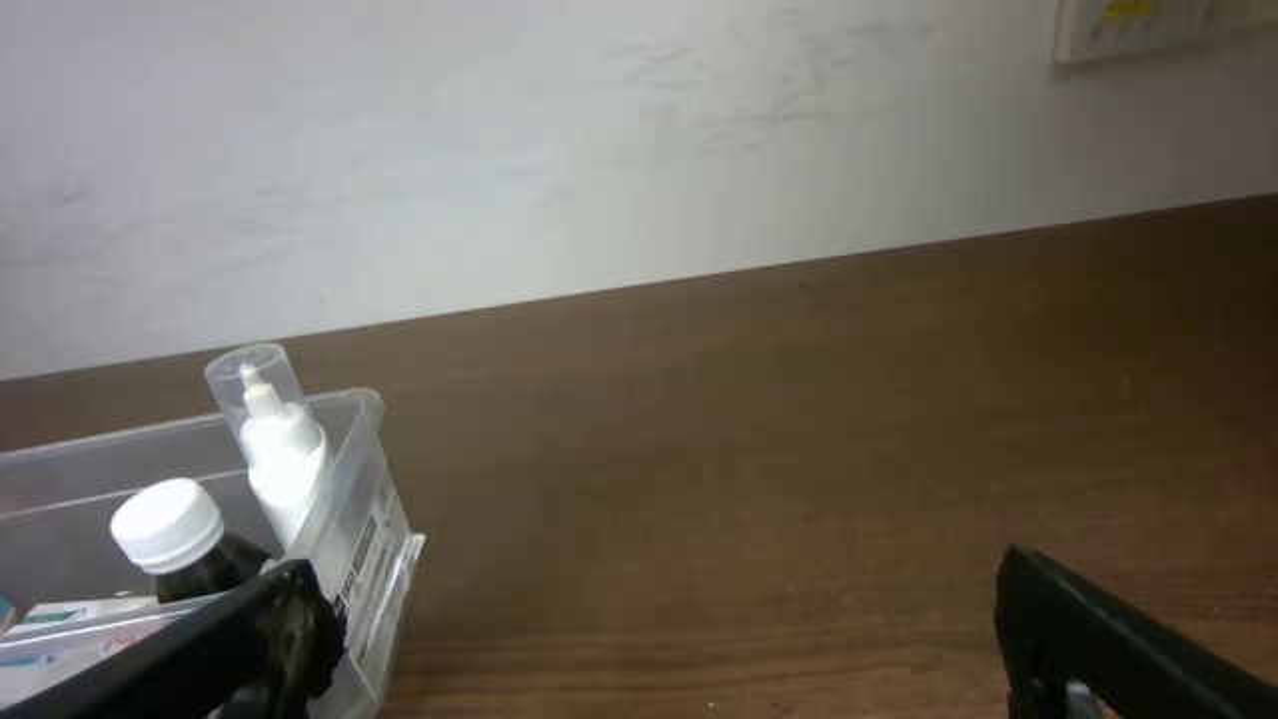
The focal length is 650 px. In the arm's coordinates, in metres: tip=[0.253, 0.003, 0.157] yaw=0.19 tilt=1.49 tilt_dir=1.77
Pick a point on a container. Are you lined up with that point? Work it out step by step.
Container: at (68, 480)
Where the gripper would land, going straight down: below the image
Gap right in the image ≈ -0.307 m
Gap up in the image ≈ 0.186 m
Image right, in the arm's axes = (cos(yaw), sin(yaw)) = (cos(0.19), sin(0.19)) = (0.982, 0.189)
Image up, in the arm's axes = (-sin(yaw), cos(yaw)) = (-0.189, 0.982)
Move = gap right × image right + gap up × image up = -0.307 × (0.982, 0.189) + 0.186 × (-0.189, 0.982) = (-0.337, 0.125) m
Target = tip + move = (0.253, 0.003) + (-0.337, 0.125) = (-0.084, 0.128) m
Length of the move = √((-0.337)² + 0.125²) = 0.359 m
Lined up (within 0.02 m)? 0.359 ≥ 0.02, so no
